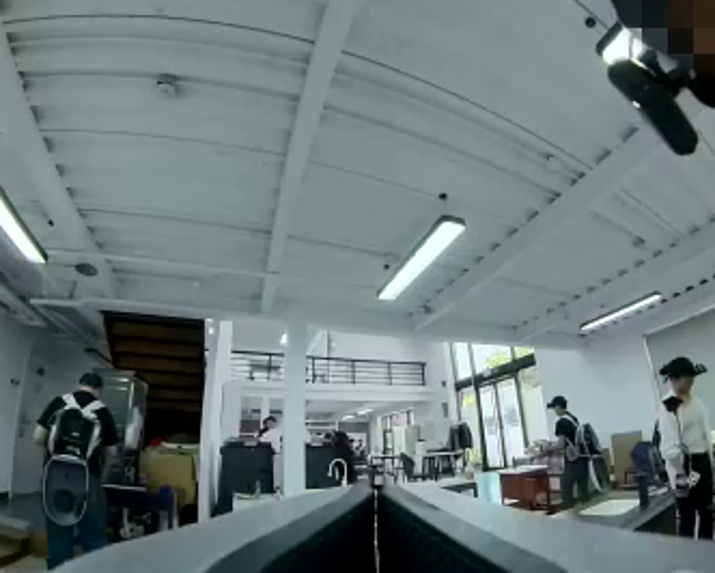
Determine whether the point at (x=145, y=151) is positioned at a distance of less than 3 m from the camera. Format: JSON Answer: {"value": true}
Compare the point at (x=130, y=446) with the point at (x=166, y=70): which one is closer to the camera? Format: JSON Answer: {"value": "point at (x=166, y=70)"}
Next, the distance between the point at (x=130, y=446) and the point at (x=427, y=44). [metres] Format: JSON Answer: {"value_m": 4.19}
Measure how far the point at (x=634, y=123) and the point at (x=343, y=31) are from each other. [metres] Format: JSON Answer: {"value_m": 1.84}
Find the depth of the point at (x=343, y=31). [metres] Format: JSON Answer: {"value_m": 1.18}
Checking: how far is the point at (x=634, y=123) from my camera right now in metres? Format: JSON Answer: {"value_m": 1.59}
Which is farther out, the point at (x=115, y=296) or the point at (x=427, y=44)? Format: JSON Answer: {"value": "point at (x=115, y=296)"}
